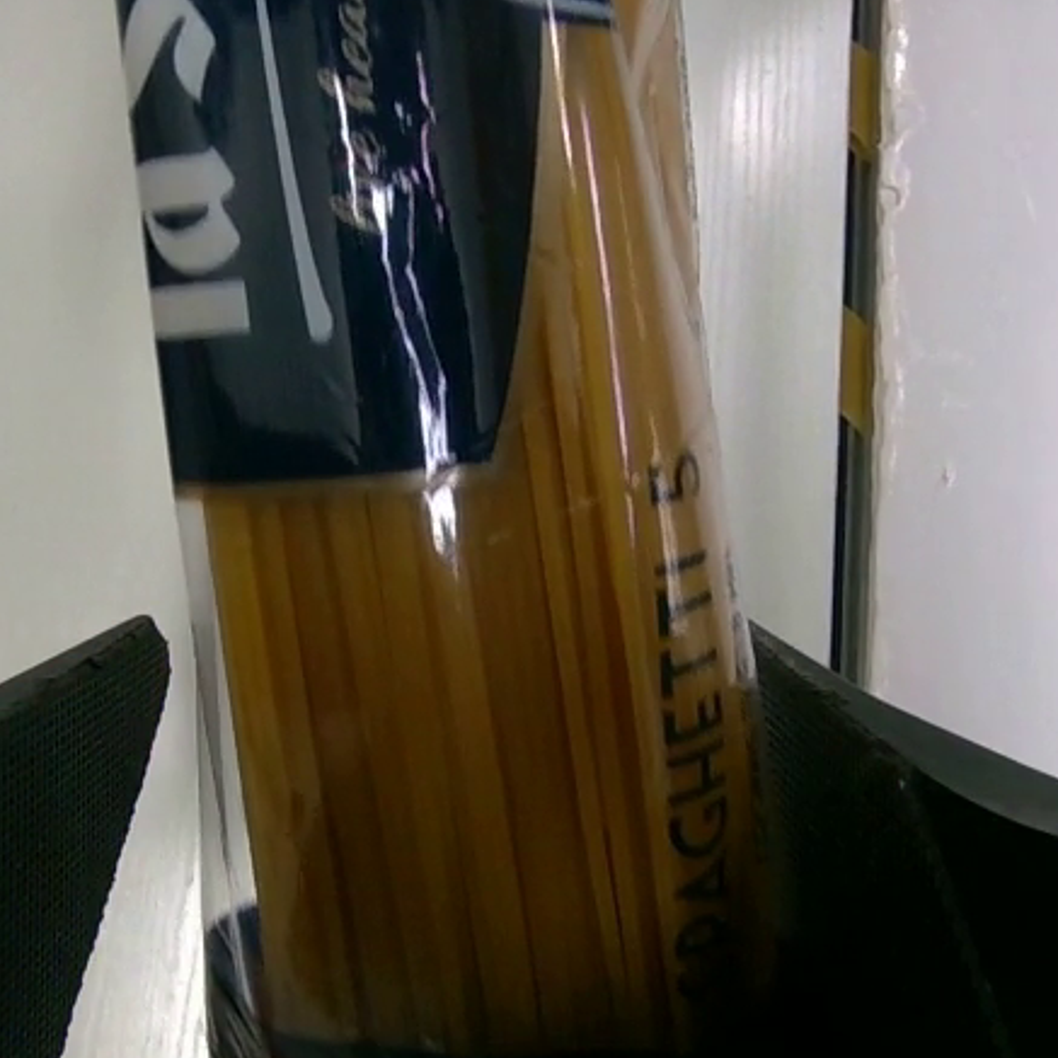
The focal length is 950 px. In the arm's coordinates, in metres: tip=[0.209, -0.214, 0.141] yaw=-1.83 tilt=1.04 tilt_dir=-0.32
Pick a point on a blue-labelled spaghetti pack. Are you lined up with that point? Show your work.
Blue-labelled spaghetti pack: at (487, 855)
Spot straight below the gripper: (435, 638)
Offset right in the image: about 0.002 m
Offset up in the image: about -0.022 m
Image right, in the arm's axes = (cos(yaw), sin(yaw)) = (cos(-1.83), sin(-1.83)) = (-0.256, -0.967)
Image up, in the arm's axes = (-sin(yaw), cos(yaw)) = (0.967, -0.256)
Move = offset right * image right + offset up * image up = 0.002 * (-0.256, -0.967) + (-0.022) * (0.967, -0.256) = (-0.022, 0.004) m
New position = tip + move = (0.209, -0.214) + (-0.022, 0.004) = (0.187, -0.210) m
Length of the move = sqrt((-0.022)^2 + 0.004^2) = 0.022 m
Lined up (within 0.02 m)? 0.022 >= 0.02, so no
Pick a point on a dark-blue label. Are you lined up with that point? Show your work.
Dark-blue label: at (337, 93)
Spot straight below the gripper: (435, 638)
Offset right in the image: about -0.013 m
Offset up in the image: about 0.043 m
Image right, in the arm's axes = (cos(yaw), sin(yaw)) = (cos(-1.83), sin(-1.83)) = (-0.256, -0.967)
Image up, in the arm's axes = (-sin(yaw), cos(yaw)) = (0.967, -0.256)
Move = offset right * image right + offset up * image up = -0.013 * (-0.256, -0.967) + 0.043 * (0.967, -0.256) = (0.045, 0.002) m
New position = tip + move = (0.209, -0.214) + (0.045, 0.002) = (0.254, -0.212) m
Length of the move = sqrt(0.045^2 + 0.002^2) = 0.045 m
Lined up (within 0.02 m)? 0.045 >= 0.02, so no
